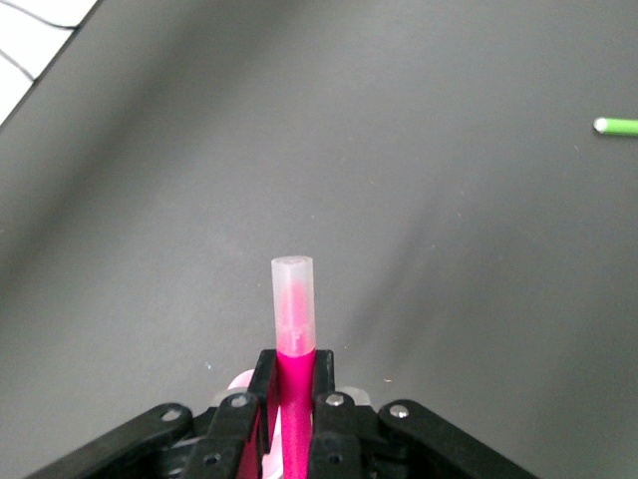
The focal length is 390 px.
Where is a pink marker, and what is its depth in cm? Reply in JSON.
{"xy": [293, 289], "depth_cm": 14.2}
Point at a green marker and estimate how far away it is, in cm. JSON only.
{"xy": [603, 125], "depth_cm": 47.6}
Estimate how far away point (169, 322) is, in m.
0.450
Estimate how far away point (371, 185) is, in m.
0.471
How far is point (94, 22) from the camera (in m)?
0.478
